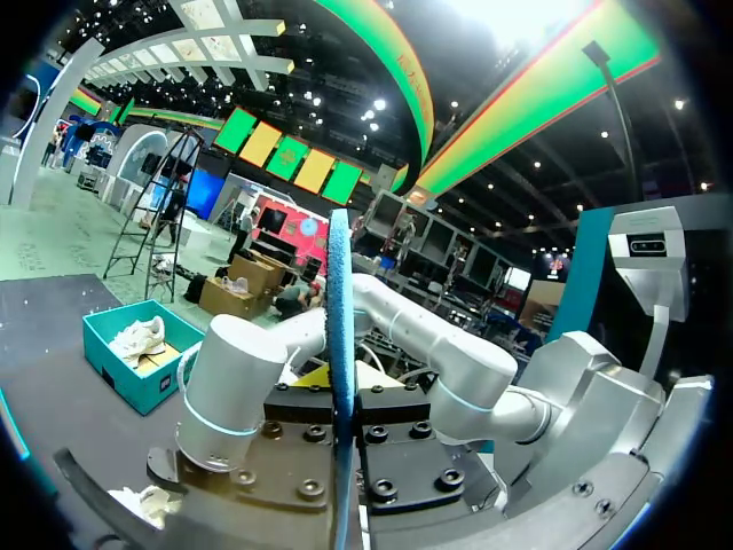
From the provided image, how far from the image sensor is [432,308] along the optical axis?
243.8cm

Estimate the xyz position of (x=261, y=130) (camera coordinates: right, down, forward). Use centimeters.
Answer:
(-293.9, -439.5, 603.2)

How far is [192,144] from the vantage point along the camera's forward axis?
1.866 metres

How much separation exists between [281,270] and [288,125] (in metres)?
5.416

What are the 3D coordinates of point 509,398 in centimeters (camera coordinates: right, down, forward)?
(27.7, 22.7, 33.9)

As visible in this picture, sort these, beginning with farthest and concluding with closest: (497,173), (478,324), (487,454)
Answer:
(497,173) → (478,324) → (487,454)

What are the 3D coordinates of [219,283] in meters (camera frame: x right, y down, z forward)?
(-1.715, 0.115, 2.652)

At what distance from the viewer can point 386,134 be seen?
557.6 centimetres

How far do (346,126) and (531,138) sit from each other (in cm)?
481.8

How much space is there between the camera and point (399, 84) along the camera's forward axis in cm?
331.8

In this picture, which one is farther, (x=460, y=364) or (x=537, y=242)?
(x=537, y=242)

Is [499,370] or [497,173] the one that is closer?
[499,370]

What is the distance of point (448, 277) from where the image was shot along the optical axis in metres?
2.396

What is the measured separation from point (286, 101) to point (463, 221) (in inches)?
249.19

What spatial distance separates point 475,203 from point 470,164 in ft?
7.451

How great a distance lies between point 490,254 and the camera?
241.2 centimetres

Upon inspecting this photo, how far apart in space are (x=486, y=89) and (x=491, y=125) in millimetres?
731

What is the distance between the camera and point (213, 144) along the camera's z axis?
19.085 ft

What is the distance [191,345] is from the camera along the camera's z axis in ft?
2.306

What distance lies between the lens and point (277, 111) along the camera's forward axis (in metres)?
5.927

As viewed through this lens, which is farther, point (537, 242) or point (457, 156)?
point (537, 242)

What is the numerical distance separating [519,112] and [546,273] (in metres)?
5.061

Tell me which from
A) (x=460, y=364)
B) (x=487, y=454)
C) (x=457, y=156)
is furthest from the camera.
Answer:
(x=457, y=156)
